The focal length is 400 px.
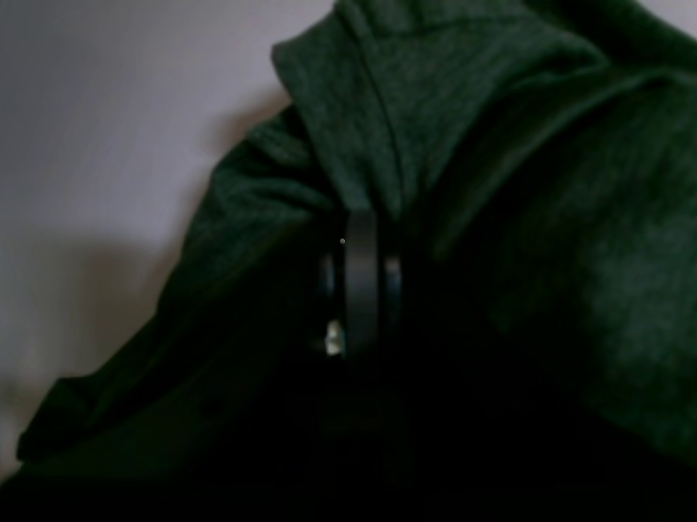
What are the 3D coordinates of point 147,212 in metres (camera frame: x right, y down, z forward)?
(-0.084, -0.021, 0.172)

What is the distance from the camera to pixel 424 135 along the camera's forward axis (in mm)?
116

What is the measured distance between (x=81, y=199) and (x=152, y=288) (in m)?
0.059

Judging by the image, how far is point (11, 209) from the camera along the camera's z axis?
208mm

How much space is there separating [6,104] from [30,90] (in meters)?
0.020

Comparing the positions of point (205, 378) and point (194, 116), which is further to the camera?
point (194, 116)

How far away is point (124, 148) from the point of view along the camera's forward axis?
179 millimetres

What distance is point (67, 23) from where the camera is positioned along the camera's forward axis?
20.3cm

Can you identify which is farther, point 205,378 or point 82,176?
point 82,176

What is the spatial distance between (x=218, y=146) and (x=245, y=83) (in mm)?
27

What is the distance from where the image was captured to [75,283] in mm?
187

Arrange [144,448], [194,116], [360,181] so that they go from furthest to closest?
[194,116], [360,181], [144,448]

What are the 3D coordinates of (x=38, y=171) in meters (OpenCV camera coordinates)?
(-0.150, -0.044, 0.200)

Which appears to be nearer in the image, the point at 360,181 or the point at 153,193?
the point at 360,181

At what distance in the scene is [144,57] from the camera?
180 mm

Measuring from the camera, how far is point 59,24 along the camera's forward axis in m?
0.206

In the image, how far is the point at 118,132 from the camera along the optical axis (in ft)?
0.596

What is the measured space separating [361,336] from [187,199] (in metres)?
0.108

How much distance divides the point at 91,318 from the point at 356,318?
0.481 ft

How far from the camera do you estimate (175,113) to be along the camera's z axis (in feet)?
0.560

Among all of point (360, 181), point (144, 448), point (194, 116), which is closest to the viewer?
point (144, 448)

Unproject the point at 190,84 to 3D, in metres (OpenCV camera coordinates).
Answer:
(-0.065, -0.074, 0.169)

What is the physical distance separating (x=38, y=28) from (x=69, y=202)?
100 mm
